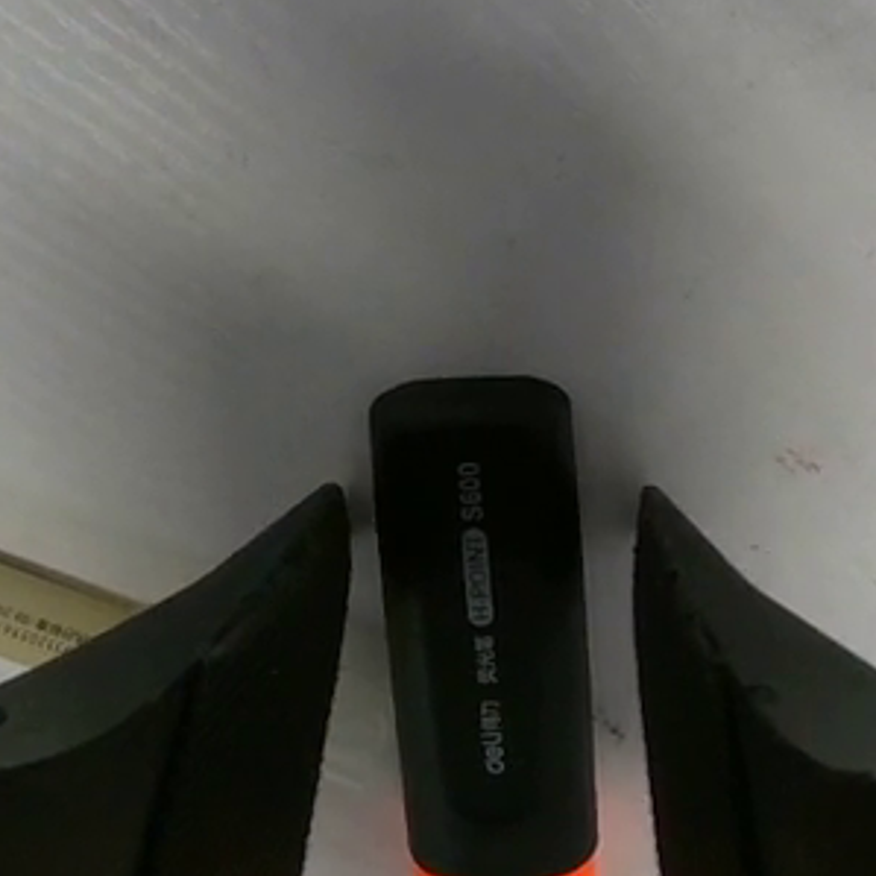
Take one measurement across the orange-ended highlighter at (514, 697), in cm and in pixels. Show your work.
True span ~ 2.5 cm
Opposite edges: (396, 706), (586, 693)
Span in the image = sqrt((586 - 396)**2 + (706 - 693)**2) = 190 px
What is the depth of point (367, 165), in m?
0.128
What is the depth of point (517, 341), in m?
0.138
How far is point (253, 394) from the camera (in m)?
0.142
